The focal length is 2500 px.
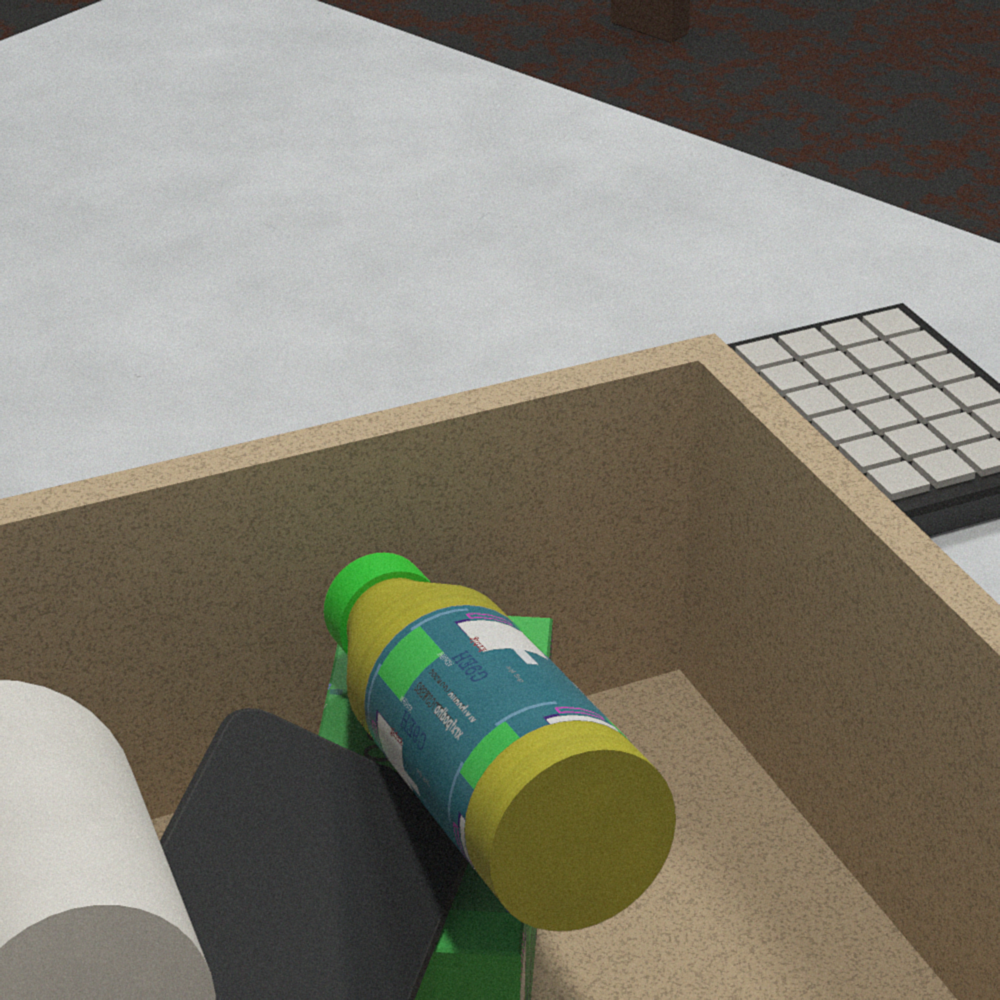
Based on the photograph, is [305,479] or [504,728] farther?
[305,479]

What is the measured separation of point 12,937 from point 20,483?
1.350ft

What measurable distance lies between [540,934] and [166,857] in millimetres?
155

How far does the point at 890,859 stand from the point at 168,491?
228 millimetres

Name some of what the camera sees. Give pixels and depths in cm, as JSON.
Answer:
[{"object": "bottle", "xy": [500, 746], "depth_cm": 57.3}]

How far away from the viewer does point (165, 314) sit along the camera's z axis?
3.314 ft

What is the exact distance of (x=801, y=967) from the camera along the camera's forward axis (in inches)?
27.66

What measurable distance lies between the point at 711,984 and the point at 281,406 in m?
0.339

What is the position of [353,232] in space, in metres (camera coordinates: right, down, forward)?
(-0.063, -0.114, 1.070)

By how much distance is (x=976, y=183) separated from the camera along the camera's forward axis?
3.204m

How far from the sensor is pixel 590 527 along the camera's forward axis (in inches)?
30.15

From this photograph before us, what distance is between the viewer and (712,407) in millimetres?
748

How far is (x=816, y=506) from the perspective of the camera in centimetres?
70.2

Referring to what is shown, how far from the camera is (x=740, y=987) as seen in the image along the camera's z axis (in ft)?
2.283

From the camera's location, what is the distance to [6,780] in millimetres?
565

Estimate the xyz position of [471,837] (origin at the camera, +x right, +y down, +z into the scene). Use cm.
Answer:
(-0.7, 7.7, 57.2)

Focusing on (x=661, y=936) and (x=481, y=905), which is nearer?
(x=481, y=905)

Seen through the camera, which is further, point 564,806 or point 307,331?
point 307,331
